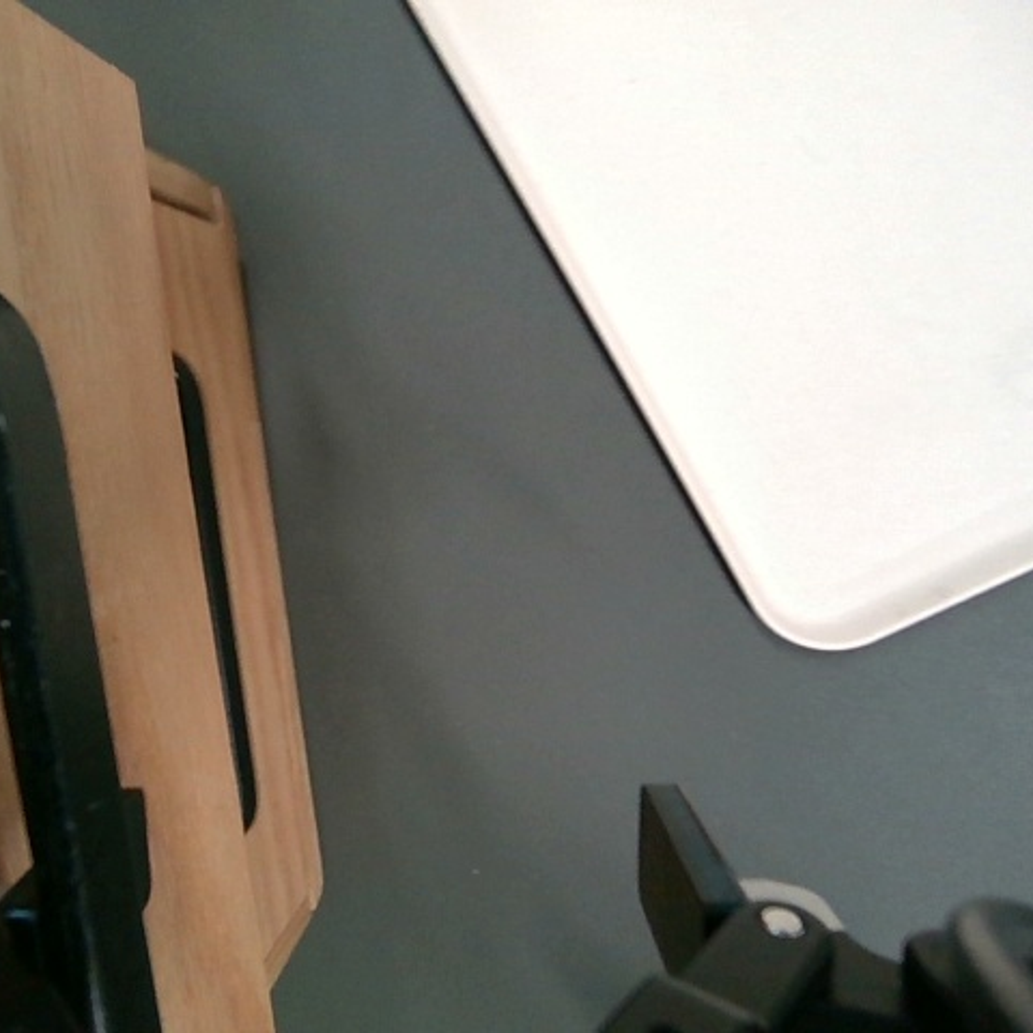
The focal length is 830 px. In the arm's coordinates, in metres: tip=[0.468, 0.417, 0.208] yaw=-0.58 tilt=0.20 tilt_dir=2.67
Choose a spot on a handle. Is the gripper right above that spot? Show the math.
Handle: pixel (31, 625)
Spot straight below the gripper: (516, 560)
Gap right in the picture ≈ -0.032 m
Gap up in the picture ≈ 0.047 m (measured parallel to the ground, though from here the point appears below the landing spot)
Picture right, in the arm's axes = (cos(yaw), sin(yaw)) = (cos(-0.58), sin(-0.58)) = (0.836, -0.548)
Picture up, in the arm's axes = (-sin(yaw), cos(yaw)) = (0.548, 0.836)
Move = gap right × picture right + gap up × picture up = -0.032 × (0.836, -0.548) + 0.047 × (0.548, 0.836) = (-0.001, 0.057) m
Goal = tip + move = (0.468, 0.417) + (-0.001, 0.057) = (0.467, 0.474) m
Length of the move = √((-0.001)² + 0.057²) = 0.057 m
Lined up (within 0.02 m)? 0.057 ≥ 0.02, so no
